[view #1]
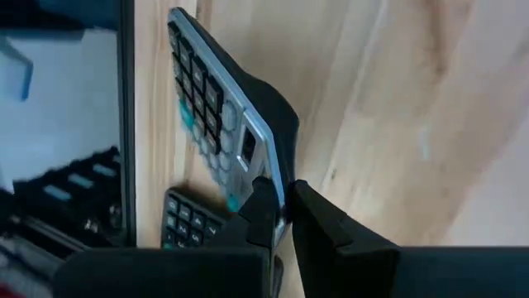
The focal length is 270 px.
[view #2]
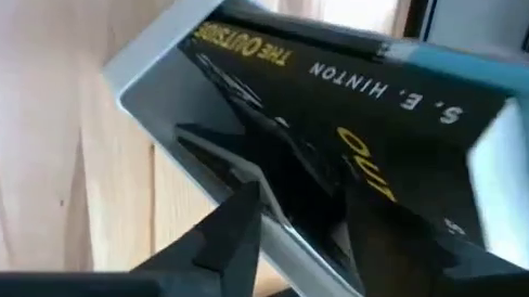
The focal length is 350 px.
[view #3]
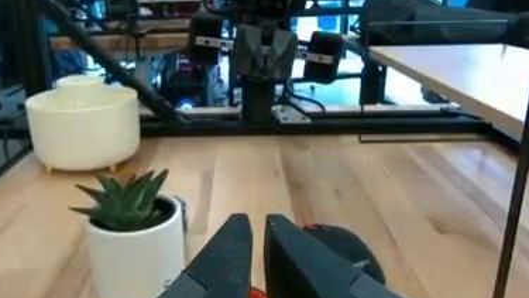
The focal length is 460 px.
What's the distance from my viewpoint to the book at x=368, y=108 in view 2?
around 78 mm
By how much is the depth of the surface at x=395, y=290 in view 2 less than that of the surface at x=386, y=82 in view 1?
108 mm
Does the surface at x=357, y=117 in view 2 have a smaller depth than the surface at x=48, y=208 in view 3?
yes
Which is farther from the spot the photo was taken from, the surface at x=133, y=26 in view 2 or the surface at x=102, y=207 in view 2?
the surface at x=102, y=207 in view 2
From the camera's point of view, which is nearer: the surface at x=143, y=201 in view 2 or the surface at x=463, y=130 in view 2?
the surface at x=463, y=130 in view 2
